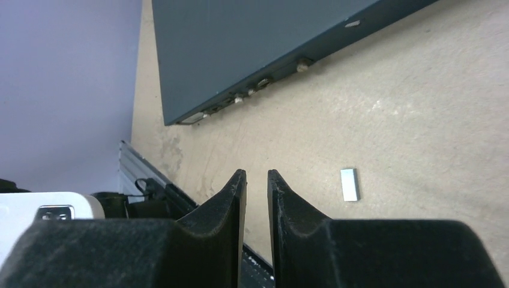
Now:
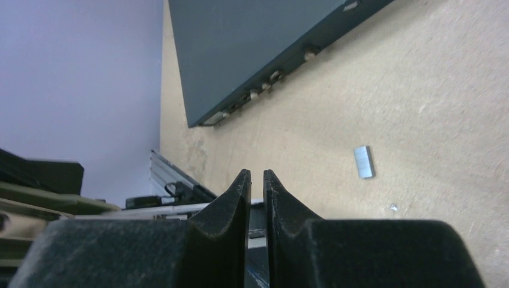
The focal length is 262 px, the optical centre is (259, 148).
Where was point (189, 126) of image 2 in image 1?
[166, 124]
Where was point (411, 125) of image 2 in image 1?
[401, 154]
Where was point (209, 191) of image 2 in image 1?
[183, 192]
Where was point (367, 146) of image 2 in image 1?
[354, 168]
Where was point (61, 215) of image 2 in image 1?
moved
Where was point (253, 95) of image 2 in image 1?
[238, 100]
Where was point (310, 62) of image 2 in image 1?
[301, 73]
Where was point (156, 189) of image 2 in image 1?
[125, 183]
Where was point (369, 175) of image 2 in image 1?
[353, 198]
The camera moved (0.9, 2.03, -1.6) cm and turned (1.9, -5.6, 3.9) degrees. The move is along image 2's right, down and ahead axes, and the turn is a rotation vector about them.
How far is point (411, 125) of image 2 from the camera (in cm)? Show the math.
Same point in image 1: (401, 154)
Lens distortion: small
Corrected for the turn = (401, 154) rotated by (-1.9, 5.6, -3.9) degrees = (437, 152)
Parallax in y = 152 - 125 = 27 px
Pixels from centre = 152 - 148 = 4 px
Depth = (focal length · move down - pixels from centre · move ahead) / parallax = (262 · 2.03 - 4 · (-1.6)) / 27 = (531.86 - (-6.4)) / 27 = 538.26 / 27 = 19.9 cm
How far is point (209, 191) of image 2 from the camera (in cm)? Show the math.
Same point in image 1: (183, 192)
Lens distortion: small
Corrected for the turn = (183, 192) rotated by (-1.9, 5.6, -3.9) degrees = (213, 204)
Parallax in y = 204 - 191 = 13 px
Pixels from centre = 204 - 148 = 56 px
Depth = (focal length · move down - pixels from centre · move ahead) / parallax = (262 · 2.03 - 56 · (-1.6)) / 13 = (531.86 - (-89.6)) / 13 = 621.46 / 13 = 47.8 cm
